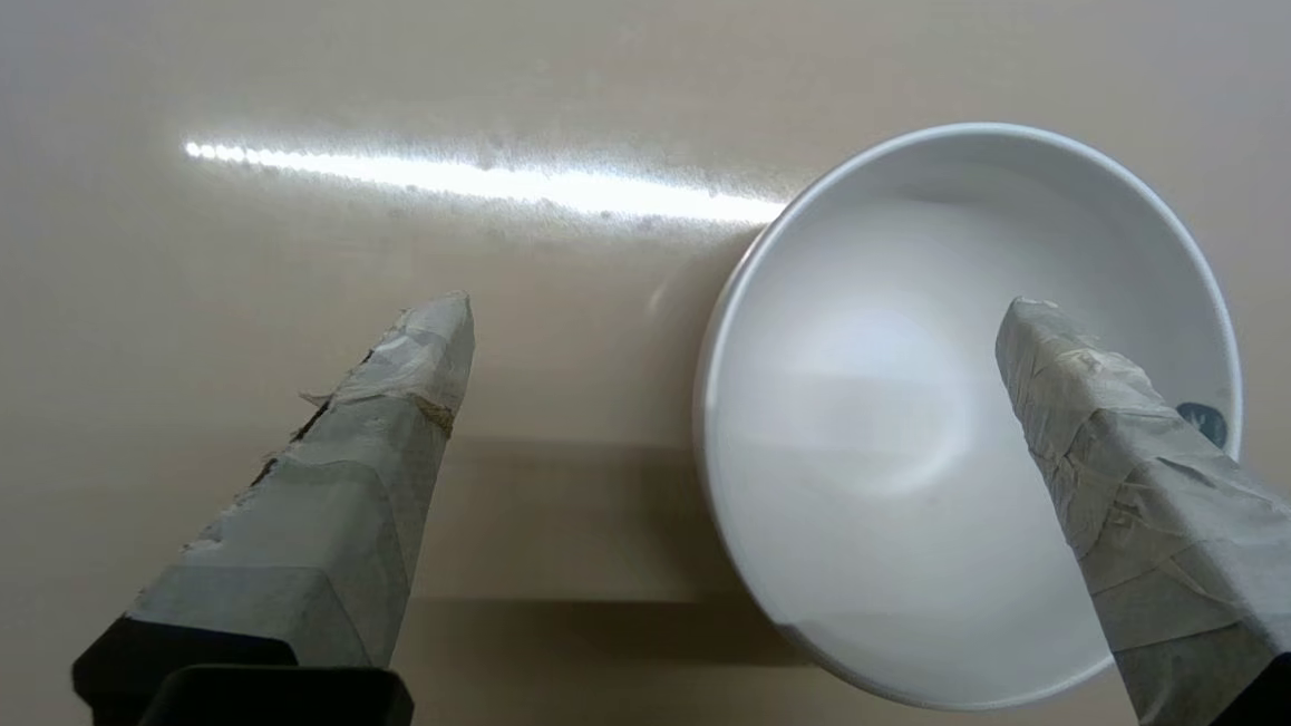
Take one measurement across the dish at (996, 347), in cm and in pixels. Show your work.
True span ≈ 11.3 cm
Edges: (809, 650), (1113, 161)
Apparent span = √((1113 - 809)² + (650 - 161)²) = 576 px
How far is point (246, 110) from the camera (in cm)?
17.0
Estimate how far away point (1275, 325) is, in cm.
24.5
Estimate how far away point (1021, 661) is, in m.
0.149
